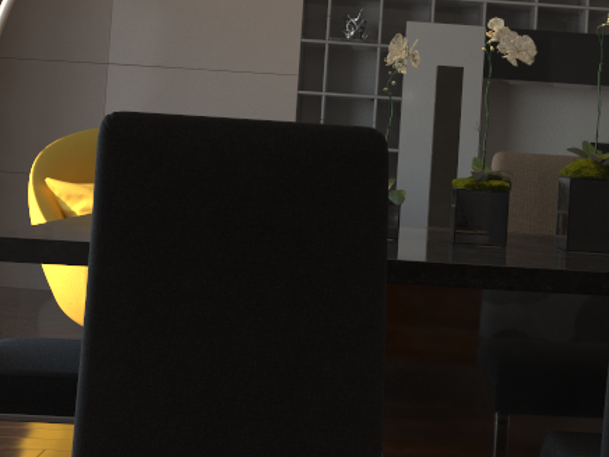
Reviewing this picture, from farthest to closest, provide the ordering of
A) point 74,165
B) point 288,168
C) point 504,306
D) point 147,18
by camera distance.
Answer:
point 147,18 → point 74,165 → point 504,306 → point 288,168

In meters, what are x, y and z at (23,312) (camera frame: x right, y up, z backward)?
(-1.47, -0.43, -6.72)

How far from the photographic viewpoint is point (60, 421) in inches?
94.0

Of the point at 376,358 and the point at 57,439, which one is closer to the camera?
the point at 376,358

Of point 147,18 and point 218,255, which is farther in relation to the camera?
point 147,18

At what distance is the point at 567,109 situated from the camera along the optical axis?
783 centimetres

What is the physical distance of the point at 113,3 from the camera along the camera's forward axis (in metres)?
7.56

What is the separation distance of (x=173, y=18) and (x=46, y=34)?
0.79 m

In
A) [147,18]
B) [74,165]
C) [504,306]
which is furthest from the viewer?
[147,18]

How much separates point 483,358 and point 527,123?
5544mm

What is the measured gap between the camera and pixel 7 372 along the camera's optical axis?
2.39m

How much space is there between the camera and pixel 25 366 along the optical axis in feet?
7.96

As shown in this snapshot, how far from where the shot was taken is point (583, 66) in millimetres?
7433

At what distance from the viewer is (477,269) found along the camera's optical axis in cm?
202

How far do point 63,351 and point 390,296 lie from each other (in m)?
0.68

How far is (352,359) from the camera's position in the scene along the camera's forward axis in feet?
5.38

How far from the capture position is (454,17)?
7812 mm

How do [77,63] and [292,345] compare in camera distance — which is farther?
[77,63]

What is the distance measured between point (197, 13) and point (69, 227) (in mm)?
5334

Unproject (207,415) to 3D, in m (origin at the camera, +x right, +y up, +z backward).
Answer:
(-0.12, -0.24, -1.65)

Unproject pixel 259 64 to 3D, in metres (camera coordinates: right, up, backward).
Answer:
(-0.28, 1.00, -7.53)

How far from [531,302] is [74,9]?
5660mm

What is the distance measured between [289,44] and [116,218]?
6004mm
